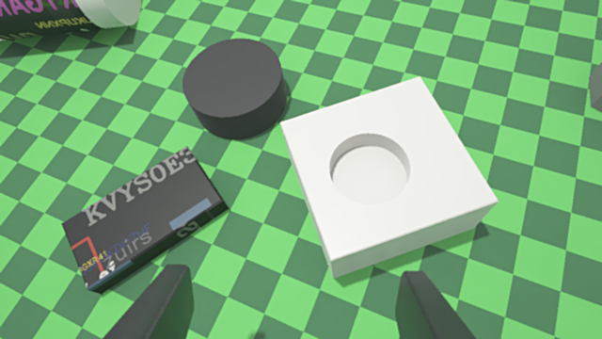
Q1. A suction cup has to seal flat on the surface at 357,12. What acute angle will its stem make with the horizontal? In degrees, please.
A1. 90 deg

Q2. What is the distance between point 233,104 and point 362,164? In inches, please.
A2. 2.7 inches

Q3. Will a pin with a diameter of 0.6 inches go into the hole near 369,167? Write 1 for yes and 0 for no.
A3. 1

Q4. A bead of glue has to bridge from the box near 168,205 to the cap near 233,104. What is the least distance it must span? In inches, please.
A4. 0.6 inches

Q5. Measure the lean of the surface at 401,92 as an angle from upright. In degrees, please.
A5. 90 deg

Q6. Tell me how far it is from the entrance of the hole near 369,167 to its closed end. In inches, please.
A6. 0.4 inches

